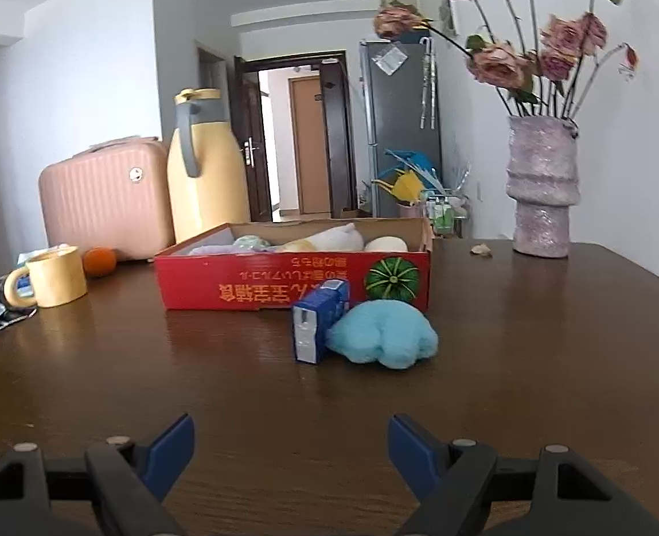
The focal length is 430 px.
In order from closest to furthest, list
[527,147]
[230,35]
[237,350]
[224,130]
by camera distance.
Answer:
[237,350], [527,147], [224,130], [230,35]

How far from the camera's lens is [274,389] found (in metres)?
0.323

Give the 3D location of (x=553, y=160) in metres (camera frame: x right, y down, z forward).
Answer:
(0.370, -0.184, 0.623)

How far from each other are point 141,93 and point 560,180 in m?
2.979

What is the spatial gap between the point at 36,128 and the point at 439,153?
3310 millimetres

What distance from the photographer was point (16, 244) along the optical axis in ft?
10.416

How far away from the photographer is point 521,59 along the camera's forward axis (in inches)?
19.64

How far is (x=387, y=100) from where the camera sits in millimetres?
3094

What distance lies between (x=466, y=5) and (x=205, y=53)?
272.6 centimetres

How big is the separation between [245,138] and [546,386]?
4608mm

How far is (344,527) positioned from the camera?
0.187 metres

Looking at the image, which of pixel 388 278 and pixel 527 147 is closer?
pixel 388 278

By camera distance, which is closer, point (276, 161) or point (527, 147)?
point (527, 147)

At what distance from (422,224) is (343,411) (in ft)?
1.368

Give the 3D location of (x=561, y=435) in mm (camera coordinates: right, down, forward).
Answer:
(158, 106, 240)

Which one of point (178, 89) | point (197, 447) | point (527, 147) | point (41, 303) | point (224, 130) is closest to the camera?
point (197, 447)

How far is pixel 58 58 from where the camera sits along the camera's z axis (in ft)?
8.837

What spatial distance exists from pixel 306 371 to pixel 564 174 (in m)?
0.554

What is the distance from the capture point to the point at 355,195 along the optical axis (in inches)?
199.40

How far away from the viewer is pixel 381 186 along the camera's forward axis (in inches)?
120.95

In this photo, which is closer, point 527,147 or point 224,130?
point 527,147

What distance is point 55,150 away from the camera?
2.907 metres

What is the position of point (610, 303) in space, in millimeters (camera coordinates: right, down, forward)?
(362, 34, 462)
